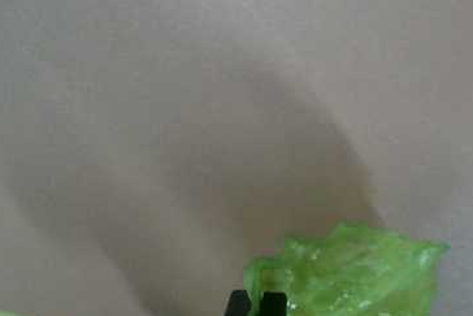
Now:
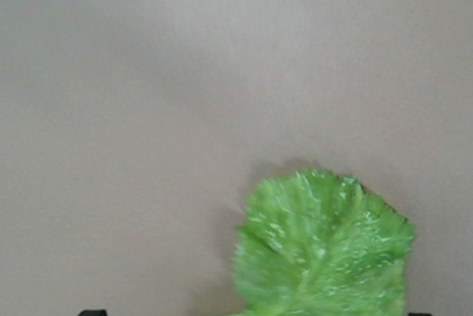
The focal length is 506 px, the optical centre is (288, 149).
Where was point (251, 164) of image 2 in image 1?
[194, 32]
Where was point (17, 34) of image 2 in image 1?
out of view
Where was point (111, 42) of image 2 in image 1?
out of view
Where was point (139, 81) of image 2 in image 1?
out of view
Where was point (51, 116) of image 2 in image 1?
out of view
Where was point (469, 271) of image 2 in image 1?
[462, 254]
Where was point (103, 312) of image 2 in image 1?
on the gripper
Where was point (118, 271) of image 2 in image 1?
out of view
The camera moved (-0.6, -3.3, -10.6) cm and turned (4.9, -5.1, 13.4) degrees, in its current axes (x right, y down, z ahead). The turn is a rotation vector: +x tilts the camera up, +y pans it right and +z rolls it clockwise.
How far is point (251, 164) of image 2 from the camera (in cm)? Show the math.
In image 1: (194, 32)
Lens distortion: small
With the camera's turn undone = (194, 32) rotated by (-4.9, 5.1, -13.4) degrees = (222, 97)
Parallax in y = 97 − 164 = -67 px
Pixels from centre = 97 − 149 = -52 px
Depth = (focal length × move down − pixels from centre × move ahead) / parallax = (506 × (-3.3) − (-52) × (-10.6)) / (-67) = (-1669.8 − 551.2) / (-67) = -2221 / (-67) = 33.1 cm
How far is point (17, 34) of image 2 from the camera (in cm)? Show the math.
In image 1: out of view, so can't triangulate
Estimated depth ≈ 33.9 cm
